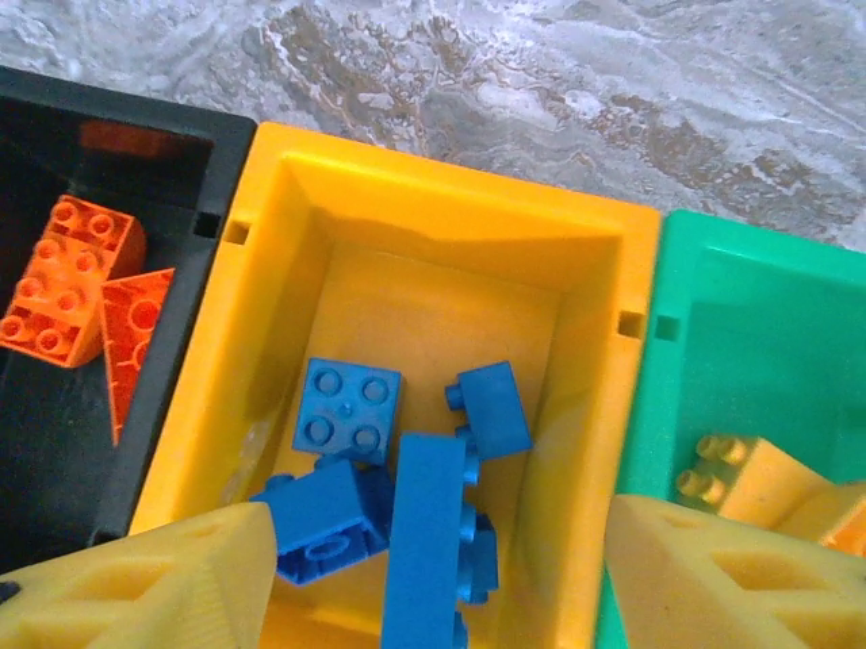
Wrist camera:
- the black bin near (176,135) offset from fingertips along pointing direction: 9.5 centimetres.
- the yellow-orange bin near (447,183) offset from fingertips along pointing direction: 8.4 centimetres.
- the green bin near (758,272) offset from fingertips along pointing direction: 7.4 centimetres.
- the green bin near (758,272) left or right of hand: Right.
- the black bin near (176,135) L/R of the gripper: Left.
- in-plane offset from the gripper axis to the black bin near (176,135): 7.7 centimetres to the left and 5.6 centimetres up.
